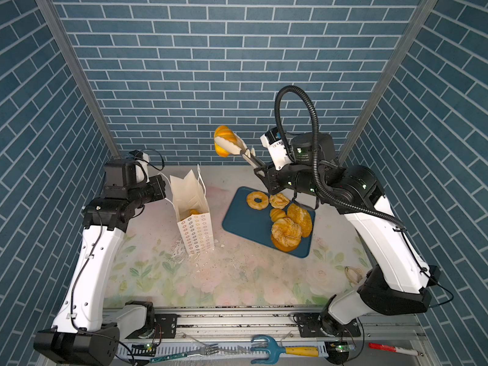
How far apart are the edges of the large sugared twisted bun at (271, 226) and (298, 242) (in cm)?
11.8
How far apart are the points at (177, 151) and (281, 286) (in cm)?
82.7
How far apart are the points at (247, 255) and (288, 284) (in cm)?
18.3
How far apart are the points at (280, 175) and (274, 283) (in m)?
0.523
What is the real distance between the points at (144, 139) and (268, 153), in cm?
82.3
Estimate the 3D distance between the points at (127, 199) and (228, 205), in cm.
62.3
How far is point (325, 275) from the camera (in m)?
0.870
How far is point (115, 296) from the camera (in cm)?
81.9
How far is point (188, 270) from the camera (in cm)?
88.1
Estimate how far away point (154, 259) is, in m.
0.910
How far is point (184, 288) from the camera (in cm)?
83.9
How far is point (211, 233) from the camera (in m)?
0.831
